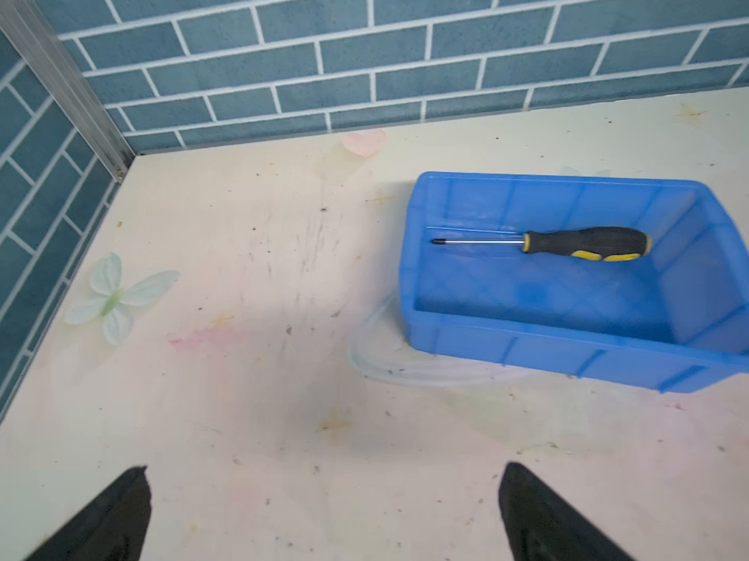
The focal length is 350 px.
Is the screwdriver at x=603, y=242 on the gripper's right or left side?
Answer: Right
How far am I from the blue bin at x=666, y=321, measured at the fingertips in millimeters?
Answer: 297 millimeters
How deep is the screwdriver relative to the fingertips, in the gripper's pointing direction in millimeters?
Answer: 188 millimeters
